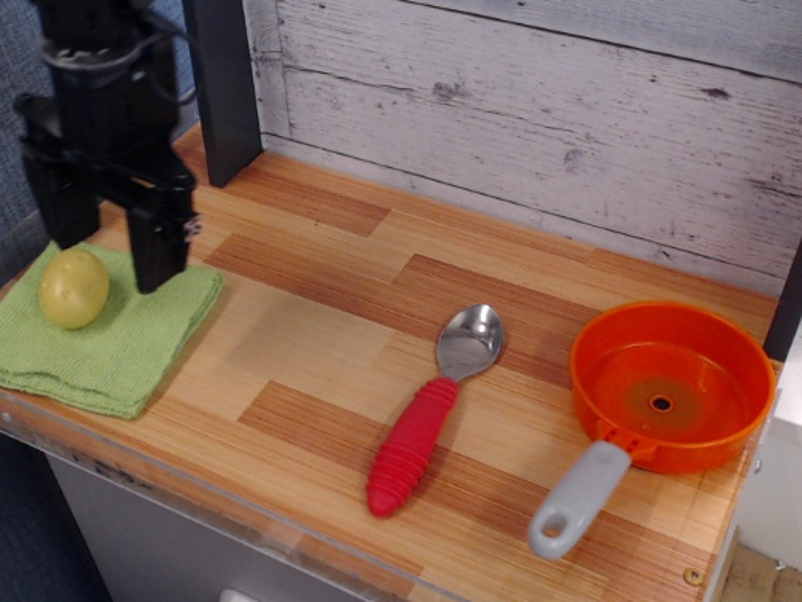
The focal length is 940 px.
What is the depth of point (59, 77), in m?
0.38
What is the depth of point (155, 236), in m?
0.40
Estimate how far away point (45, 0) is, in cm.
35.1
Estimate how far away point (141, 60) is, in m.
0.38
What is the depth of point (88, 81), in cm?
36.8
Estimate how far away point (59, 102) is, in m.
0.39
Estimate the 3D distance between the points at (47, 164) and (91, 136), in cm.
4.3
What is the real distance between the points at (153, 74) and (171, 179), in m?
0.05
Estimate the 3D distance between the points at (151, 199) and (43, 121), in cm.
6.2
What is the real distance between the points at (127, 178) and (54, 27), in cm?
7.4
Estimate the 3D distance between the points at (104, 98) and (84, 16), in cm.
3.2
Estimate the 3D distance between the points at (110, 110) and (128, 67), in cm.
1.9
